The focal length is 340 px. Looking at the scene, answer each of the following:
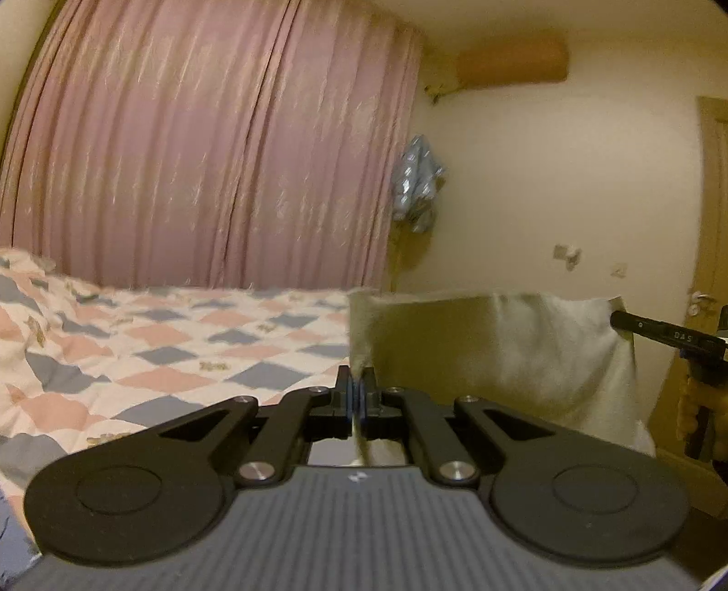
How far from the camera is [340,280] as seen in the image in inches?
94.89

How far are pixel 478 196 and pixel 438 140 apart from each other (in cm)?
63.7

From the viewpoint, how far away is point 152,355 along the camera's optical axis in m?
0.690

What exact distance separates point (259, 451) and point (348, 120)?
234.7 centimetres

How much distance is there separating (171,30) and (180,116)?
0.572 m

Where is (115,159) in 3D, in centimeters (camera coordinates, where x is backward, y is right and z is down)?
(-132.8, -130.7, -71.3)

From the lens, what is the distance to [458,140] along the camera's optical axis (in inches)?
92.28

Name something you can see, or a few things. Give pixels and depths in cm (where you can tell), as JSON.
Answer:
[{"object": "pale beige garment", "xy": [502, 351]}, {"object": "bed", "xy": [159, 346], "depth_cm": 74.1}]

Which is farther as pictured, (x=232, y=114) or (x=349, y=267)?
(x=349, y=267)

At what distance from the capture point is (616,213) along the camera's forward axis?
4.863ft

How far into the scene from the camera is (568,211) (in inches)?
67.96

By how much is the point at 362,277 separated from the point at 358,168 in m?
0.788

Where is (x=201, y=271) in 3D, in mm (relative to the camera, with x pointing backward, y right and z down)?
(-1786, -931, -133)

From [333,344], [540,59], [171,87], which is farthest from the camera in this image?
[540,59]

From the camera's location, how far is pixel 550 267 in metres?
1.829

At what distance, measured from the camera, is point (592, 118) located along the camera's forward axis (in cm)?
152.4

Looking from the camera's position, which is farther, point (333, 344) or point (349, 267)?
point (349, 267)

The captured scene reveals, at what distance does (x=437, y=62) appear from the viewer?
2.399 meters
